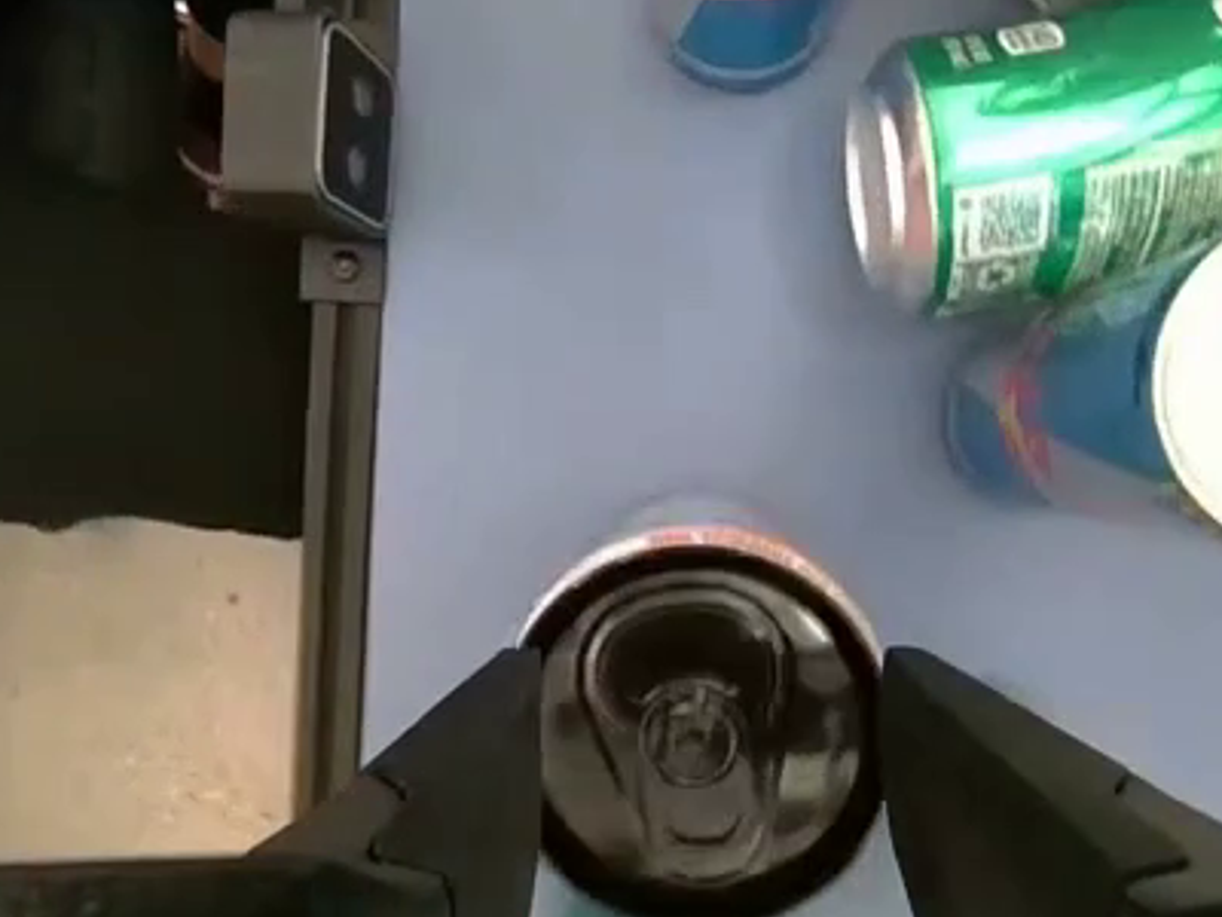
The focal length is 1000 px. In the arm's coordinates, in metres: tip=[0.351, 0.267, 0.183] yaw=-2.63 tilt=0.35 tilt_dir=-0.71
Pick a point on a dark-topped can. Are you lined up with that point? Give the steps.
Dark-topped can: at (688, 729)
Going straight down, the gripper lands at: (719, 670)
Offset right in the image: about -0.004 m
Offset up in the image: about -0.008 m
Image right, in the arm's axes = (cos(yaw), sin(yaw)) = (cos(-2.63), sin(-2.63)) = (-0.872, -0.490)
Image up, in the arm's axes = (-sin(yaw), cos(yaw)) = (0.490, -0.872)
Move = offset right * image right + offset up * image up = -0.004 * (-0.872, -0.490) + (-0.008) * (0.490, -0.872) = (0.000, 0.009) m
Goal = tip + move = (0.351, 0.267) + (0.000, 0.009) = (0.351, 0.276) m
Length of the move = sqrt(0.000^2 + 0.009^2) = 0.009 m
Lined up (within 0.02 m)? 0.009 < 0.02, so yes
